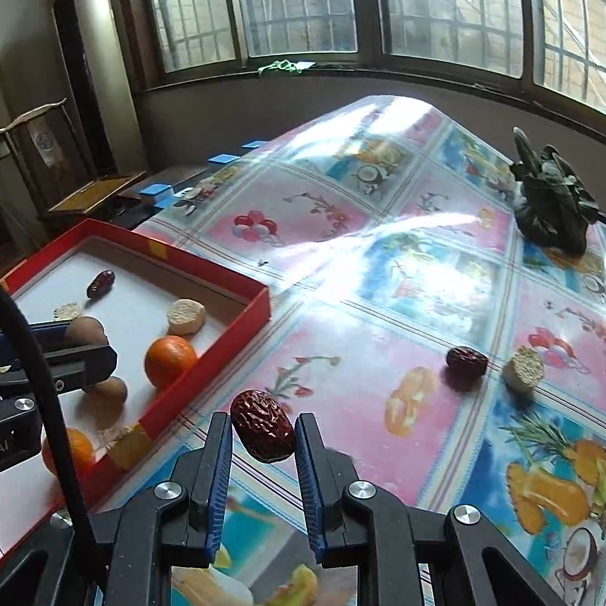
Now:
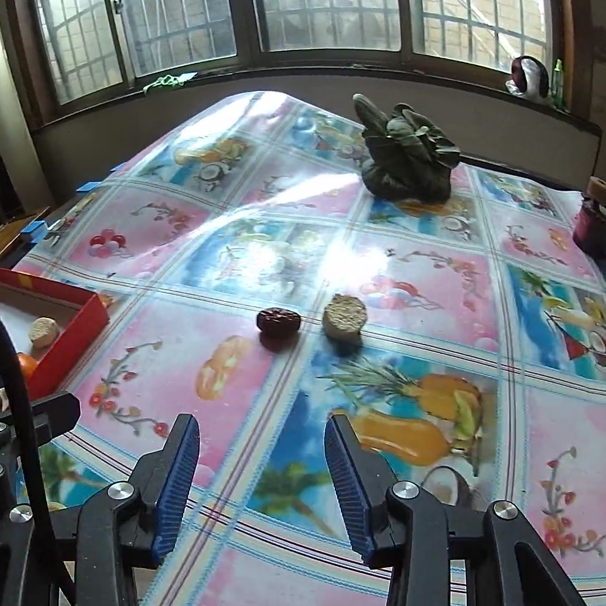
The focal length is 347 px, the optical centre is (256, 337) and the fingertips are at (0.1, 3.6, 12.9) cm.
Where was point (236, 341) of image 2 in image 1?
[423, 373]
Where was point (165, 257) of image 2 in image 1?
[326, 257]
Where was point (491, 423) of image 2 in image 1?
out of view
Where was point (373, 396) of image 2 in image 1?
[542, 454]
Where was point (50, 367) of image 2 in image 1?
[209, 363]
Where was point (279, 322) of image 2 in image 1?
[473, 364]
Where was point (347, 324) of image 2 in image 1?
[529, 378]
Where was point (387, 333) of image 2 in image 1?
[553, 392]
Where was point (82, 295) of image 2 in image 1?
[241, 282]
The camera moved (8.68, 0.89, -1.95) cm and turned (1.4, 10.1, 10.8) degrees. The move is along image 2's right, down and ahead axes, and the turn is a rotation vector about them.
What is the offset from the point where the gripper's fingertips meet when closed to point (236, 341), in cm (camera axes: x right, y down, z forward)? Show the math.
Same point in image 1: (423, 373)
Lens distortion: too large to triangulate
Depth by eye: about 24.0 cm
Right of the camera = (x - centre x) * depth / focal length = (236 - 256) * 24.0 / 347 = -1.4 cm
Down from the camera = (y - centre y) * depth / focal length = (341 - 337) * 24.0 / 347 = 0.3 cm
From the fingertips = (right, down, depth) - fingertips = (-1.4, 0.3, 24.0) - (0.1, 3.6, 12.9) = (-1.5, -3.3, 11.1) cm
Between the fingers? no
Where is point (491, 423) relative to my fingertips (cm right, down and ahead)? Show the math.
Same point in image 1: out of view, so can't triangulate
Depth by eye: about 16.9 cm
Right of the camera: about 14.1 cm
Down from the camera: about 5.2 cm
From the fingertips = (right, down, depth) - fingertips = (14.1, 5.2, 16.9) - (0.1, 3.6, 12.9) = (14.0, 1.6, 4.0) cm
Between the fingers? no
